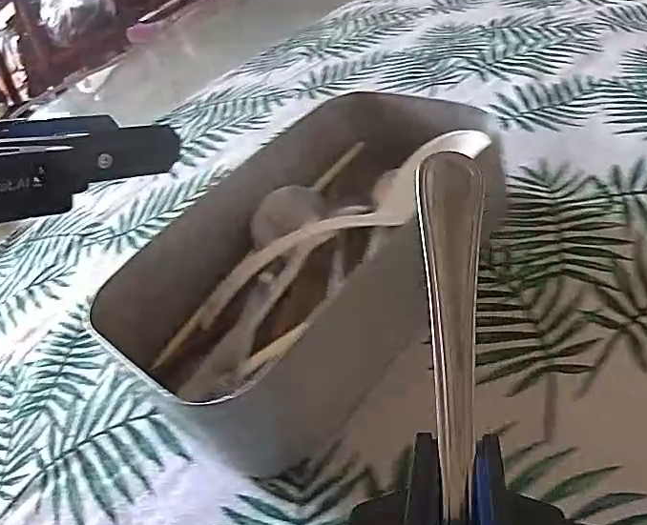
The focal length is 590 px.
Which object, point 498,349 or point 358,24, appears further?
point 358,24

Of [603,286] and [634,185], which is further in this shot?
[634,185]

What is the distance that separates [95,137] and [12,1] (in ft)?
4.460

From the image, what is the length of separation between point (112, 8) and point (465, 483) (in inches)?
75.89

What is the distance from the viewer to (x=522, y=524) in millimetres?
85

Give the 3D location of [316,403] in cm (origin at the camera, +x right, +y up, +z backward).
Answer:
(-0.4, -5.3, -22.0)

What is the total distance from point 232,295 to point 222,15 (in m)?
0.723

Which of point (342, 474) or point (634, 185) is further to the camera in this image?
point (634, 185)

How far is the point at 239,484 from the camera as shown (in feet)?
0.758

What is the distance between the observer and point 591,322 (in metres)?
0.234

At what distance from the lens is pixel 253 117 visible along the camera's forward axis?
50.6cm

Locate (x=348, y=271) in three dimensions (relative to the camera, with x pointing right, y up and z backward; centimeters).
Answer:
(1.2, -0.4, -28.4)

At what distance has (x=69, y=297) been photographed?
382 mm

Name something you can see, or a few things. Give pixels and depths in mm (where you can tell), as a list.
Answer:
- metal fork [450,277]
- tray [288,430]: 216 mm

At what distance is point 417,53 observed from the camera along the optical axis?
514 millimetres

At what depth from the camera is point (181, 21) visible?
3.134 feet

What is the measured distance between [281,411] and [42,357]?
0.212 metres

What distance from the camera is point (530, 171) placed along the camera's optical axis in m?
0.326
